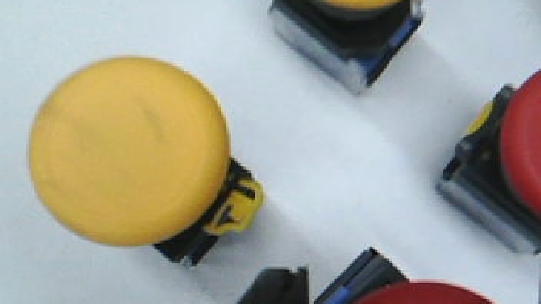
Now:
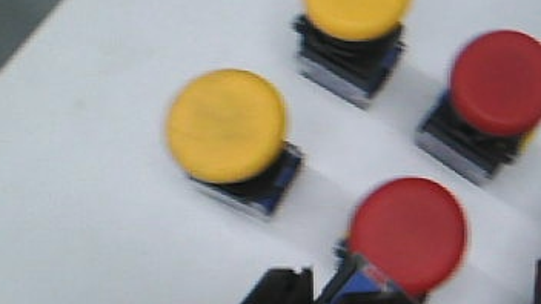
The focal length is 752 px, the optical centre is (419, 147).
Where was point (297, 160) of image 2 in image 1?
[417, 20]
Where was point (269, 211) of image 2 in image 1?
[368, 79]
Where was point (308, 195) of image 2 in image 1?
[412, 75]
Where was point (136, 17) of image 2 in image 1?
out of view
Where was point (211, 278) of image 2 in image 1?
[267, 149]
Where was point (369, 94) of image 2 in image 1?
out of view
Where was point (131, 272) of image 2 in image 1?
hidden
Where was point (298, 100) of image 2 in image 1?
out of view
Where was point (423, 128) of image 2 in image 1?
out of view
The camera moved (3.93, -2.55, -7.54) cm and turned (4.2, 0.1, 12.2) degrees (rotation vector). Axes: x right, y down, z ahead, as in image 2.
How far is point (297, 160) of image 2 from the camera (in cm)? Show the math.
Same point in image 1: (417, 20)
Lens distortion: small
Without the rotation = (417, 20) rotated by (-4.2, -0.1, -12.2) degrees = (395, 79)
Shift in x = 395 - 297 = 98 px
Pixels from centre = 395 - 419 = -24 px
Depth = (focal length * move right - pixels from centre * move ahead) / shift = (752 * 3.93 - (-24) * (-7.54)) / 98 = (2955.36 - 180.96) / 98 = 2774.4 / 98 = 28.3 cm
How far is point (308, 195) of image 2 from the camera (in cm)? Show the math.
Same point in image 1: (412, 75)
Lens distortion: small
Without the rotation = (412, 75) rotated by (-4.2, -0.1, -12.2) degrees = (402, 133)
Shift in x = 402 - 308 = 94 px
Pixels from centre = 402 - 419 = -17 px
Depth = (focal length * move right - pixels from centre * move ahead) / shift = (752 * 3.93 - (-17) * (-7.54)) / 94 = (2955.36 - 128.18) / 94 = 2827.18 / 94 = 30.1 cm
